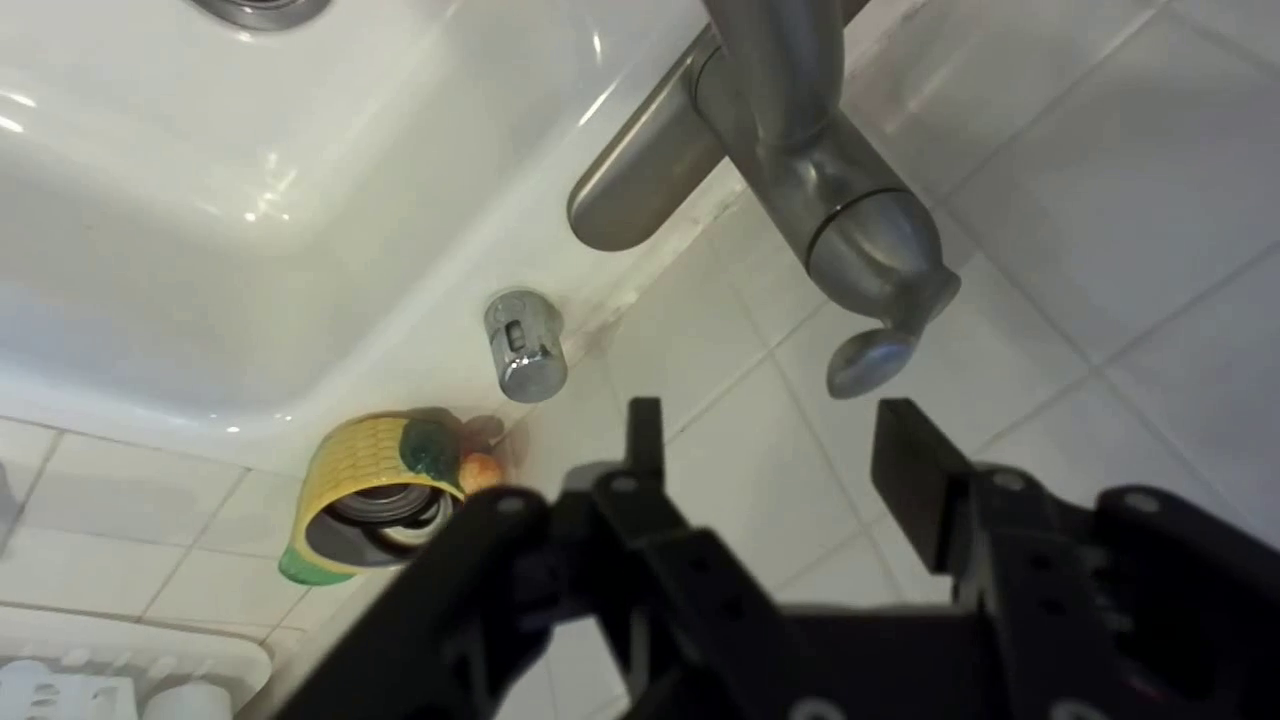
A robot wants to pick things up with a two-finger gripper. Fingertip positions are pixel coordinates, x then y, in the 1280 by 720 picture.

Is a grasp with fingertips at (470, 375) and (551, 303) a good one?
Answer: Yes

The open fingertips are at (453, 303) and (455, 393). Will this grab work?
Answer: No

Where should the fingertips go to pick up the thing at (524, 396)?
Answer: [[476, 357], [577, 337]]

